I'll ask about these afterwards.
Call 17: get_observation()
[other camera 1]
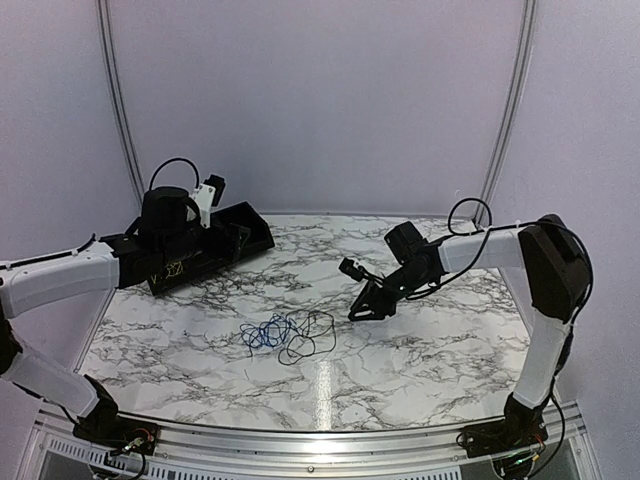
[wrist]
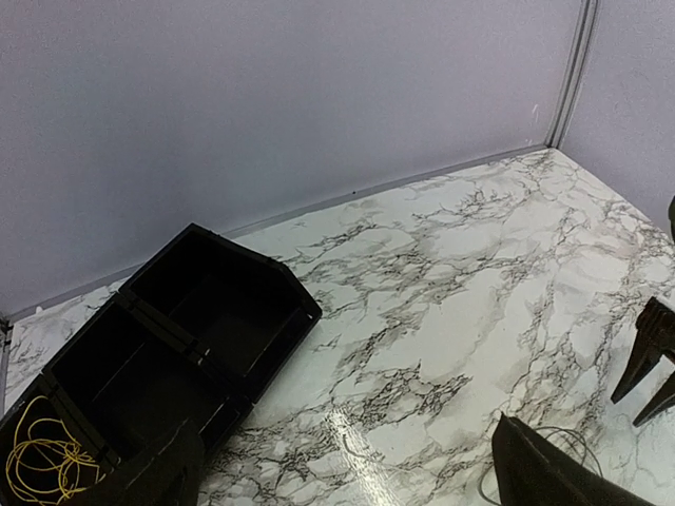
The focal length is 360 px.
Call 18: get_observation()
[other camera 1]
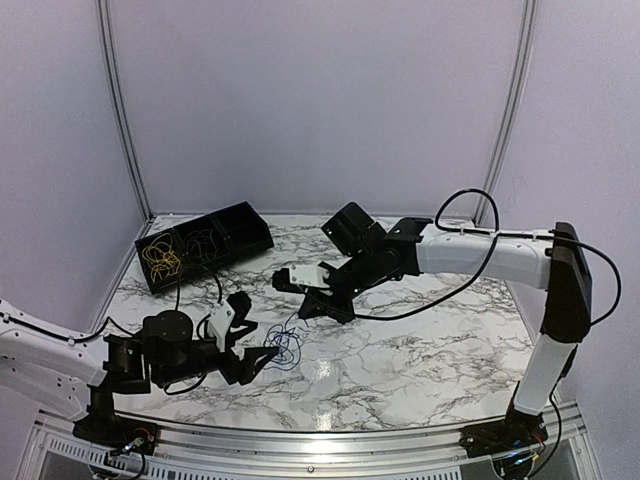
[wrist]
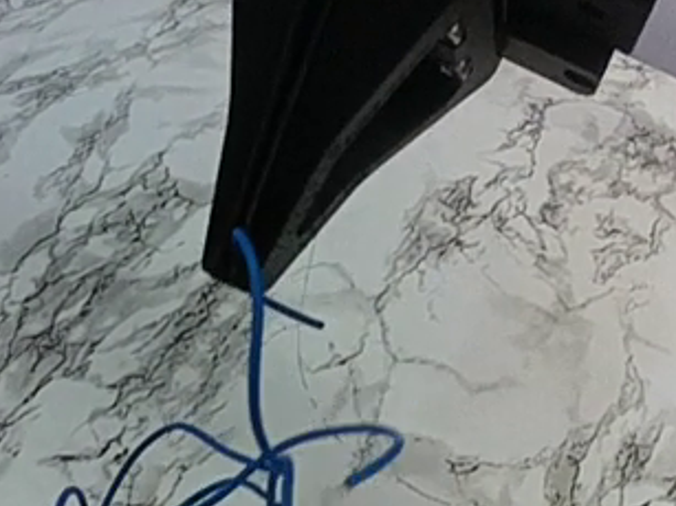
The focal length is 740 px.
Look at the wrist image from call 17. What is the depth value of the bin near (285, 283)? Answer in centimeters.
Around 35.1 centimetres.

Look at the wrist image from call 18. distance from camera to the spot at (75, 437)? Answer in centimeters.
Around 26.5 centimetres.

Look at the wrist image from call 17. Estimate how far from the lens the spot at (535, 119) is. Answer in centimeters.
Around 66.5 centimetres.

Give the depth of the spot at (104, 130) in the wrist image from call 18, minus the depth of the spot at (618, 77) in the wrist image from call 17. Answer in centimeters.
-9.8 centimetres.

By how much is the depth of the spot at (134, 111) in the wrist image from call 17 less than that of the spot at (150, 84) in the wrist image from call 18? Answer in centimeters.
13.2 centimetres.

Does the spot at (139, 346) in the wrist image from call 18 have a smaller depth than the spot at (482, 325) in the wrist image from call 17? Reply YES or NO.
YES.

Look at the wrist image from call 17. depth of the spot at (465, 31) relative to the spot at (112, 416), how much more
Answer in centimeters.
Around 15.4 centimetres.

